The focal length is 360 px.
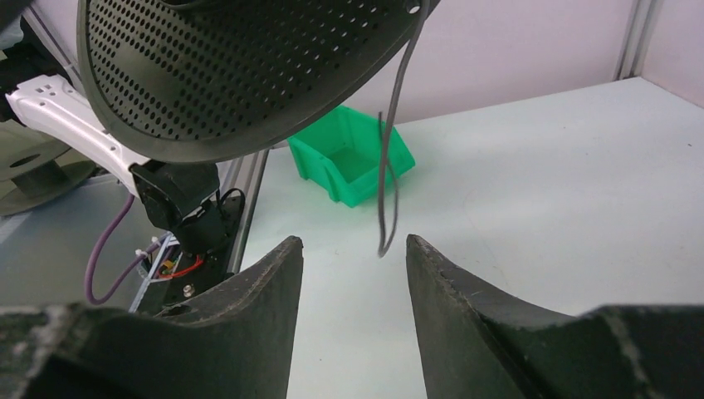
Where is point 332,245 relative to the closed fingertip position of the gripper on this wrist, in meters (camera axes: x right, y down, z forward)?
(-0.029, 0.041, 0.318)

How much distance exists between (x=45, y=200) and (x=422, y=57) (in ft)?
2.550

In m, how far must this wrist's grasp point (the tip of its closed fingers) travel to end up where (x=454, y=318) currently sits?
0.076

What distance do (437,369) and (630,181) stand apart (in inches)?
19.42

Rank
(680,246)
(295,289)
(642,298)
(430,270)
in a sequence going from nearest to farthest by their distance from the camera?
1. (430,270)
2. (295,289)
3. (642,298)
4. (680,246)

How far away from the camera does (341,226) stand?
1.616 ft

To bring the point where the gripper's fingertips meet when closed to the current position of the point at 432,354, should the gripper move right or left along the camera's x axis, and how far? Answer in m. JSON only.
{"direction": "right", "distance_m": 0.022}

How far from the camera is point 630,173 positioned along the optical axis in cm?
46.3

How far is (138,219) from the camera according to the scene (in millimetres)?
603

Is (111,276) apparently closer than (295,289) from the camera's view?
No

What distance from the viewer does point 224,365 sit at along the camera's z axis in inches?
2.38

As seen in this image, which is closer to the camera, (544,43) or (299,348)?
(299,348)

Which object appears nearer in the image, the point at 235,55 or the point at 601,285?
the point at 235,55

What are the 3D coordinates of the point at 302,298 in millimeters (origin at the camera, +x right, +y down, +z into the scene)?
(-60, 112, 410)

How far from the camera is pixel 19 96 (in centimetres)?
42.1

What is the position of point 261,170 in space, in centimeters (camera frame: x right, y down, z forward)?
(-17.1, -5.5, 65.1)

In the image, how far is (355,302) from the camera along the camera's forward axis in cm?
39.2

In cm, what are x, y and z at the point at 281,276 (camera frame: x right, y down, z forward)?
(-2.1, 2.2, 10.3)

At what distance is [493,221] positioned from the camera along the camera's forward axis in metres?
0.445

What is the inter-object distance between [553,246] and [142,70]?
41.5 cm

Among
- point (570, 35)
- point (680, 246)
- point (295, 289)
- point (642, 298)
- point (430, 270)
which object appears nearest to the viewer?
point (430, 270)

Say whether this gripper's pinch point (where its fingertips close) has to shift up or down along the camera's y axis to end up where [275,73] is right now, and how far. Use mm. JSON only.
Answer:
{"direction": "up", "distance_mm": 55}

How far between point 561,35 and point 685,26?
172 mm

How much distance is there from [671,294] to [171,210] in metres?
0.519

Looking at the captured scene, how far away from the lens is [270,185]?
603 mm

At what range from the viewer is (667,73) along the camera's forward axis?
60.7cm

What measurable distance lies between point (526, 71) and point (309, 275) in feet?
1.930
